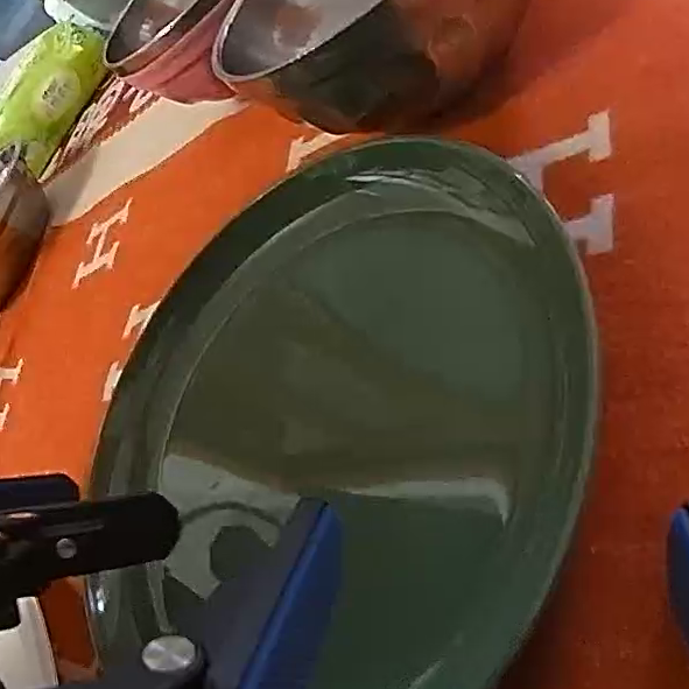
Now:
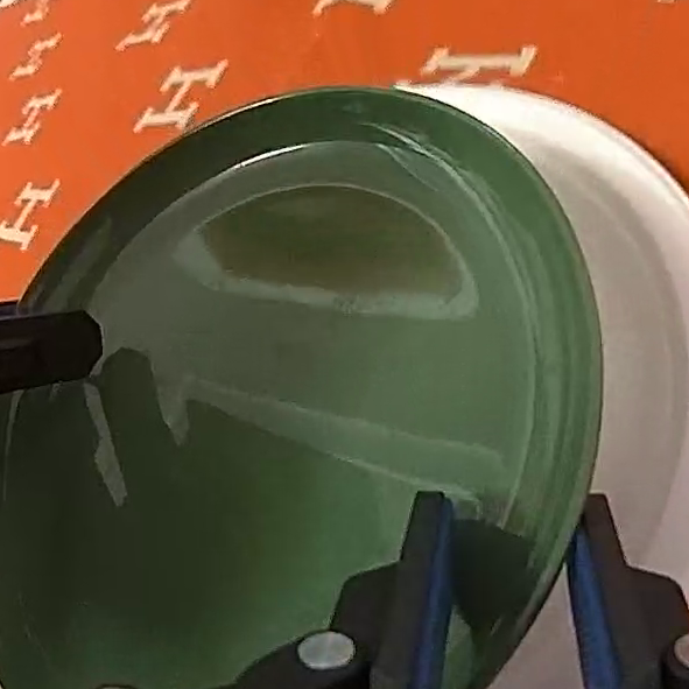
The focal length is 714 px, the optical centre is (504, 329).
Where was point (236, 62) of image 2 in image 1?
out of view
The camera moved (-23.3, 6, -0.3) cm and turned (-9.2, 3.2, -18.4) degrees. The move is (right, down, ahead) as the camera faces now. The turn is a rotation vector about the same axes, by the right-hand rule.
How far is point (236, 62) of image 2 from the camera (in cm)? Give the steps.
Match in image 1: out of view, so can't triangulate
Depth ≈ 32.6 cm
